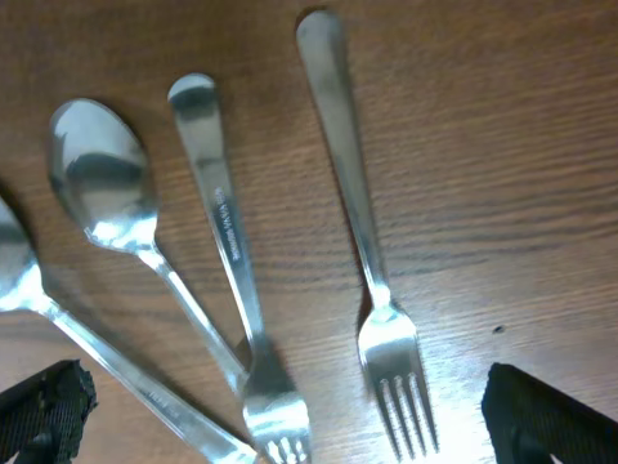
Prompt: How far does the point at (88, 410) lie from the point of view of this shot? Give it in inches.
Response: Approximately 3.8 in

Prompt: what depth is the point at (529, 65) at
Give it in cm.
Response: Approximately 17.9 cm

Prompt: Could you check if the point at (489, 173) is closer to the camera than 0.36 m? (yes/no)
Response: Yes

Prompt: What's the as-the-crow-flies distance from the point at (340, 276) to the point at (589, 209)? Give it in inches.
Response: Approximately 4.5 in

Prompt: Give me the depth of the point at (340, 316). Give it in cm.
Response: Approximately 19.3 cm

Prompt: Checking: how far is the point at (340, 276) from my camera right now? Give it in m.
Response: Approximately 0.189 m

